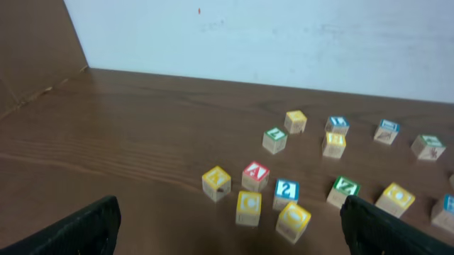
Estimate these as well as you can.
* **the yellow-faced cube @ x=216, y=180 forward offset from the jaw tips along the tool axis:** 181 millimetres
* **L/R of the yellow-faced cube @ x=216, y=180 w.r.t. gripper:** Left
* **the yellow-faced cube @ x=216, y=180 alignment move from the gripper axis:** 16 millimetres left, 131 millimetres down
